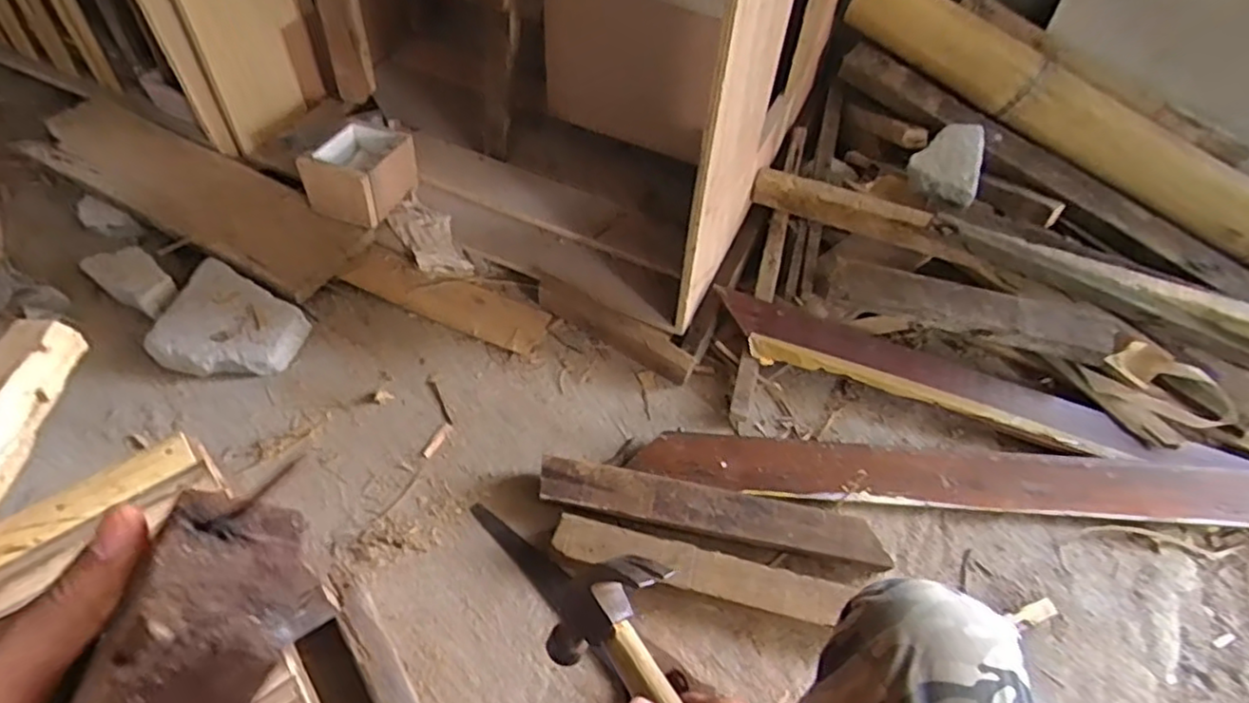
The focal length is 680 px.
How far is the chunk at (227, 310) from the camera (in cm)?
107.5
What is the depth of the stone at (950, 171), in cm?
118.1
